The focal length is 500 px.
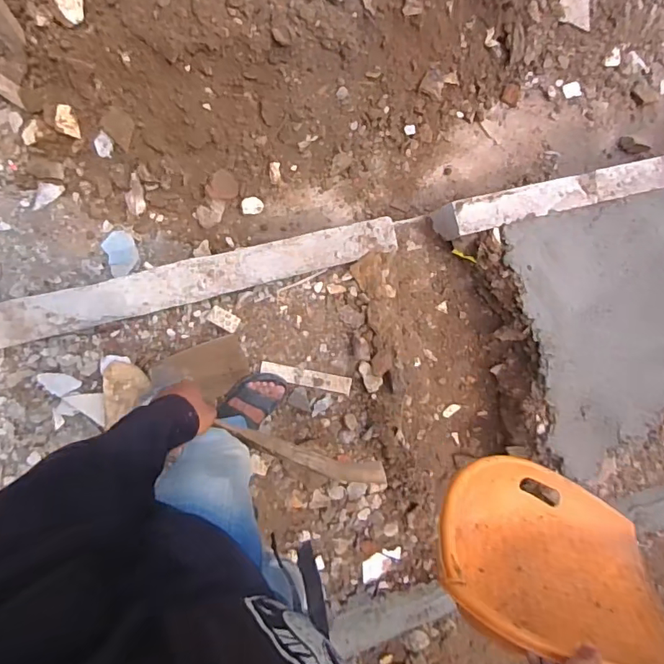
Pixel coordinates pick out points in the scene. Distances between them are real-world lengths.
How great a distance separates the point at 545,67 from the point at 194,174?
1.24m

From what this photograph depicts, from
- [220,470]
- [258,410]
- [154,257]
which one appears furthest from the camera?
[154,257]

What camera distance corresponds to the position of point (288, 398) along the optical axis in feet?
4.19

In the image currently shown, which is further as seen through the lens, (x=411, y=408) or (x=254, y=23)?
(x=411, y=408)

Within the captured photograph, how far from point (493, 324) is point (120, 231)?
3.799ft

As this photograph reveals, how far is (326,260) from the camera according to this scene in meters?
1.27

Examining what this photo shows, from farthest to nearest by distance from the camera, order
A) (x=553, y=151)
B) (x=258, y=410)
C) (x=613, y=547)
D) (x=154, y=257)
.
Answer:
(x=553, y=151), (x=154, y=257), (x=258, y=410), (x=613, y=547)

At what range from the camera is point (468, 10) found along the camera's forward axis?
1455mm

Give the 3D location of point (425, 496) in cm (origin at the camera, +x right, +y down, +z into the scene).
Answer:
(25.3, 43.8, 135.4)

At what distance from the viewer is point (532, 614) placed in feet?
2.62

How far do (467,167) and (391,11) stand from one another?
1.833ft

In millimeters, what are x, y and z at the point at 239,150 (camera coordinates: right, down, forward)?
(-281, -556, 1500)

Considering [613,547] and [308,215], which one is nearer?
[613,547]

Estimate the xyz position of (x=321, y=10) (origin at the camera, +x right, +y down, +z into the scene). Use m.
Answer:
(-0.028, -0.870, 1.296)

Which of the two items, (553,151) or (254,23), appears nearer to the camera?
(254,23)

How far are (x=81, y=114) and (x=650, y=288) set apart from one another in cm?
170.0

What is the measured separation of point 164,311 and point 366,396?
55.2cm

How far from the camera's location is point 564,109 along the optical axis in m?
1.69

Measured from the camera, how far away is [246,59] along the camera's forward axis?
4.370 feet

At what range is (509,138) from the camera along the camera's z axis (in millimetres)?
1695

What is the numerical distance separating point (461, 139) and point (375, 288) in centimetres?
73.8

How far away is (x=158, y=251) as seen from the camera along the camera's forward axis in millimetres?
1549

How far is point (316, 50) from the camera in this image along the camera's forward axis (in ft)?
4.44
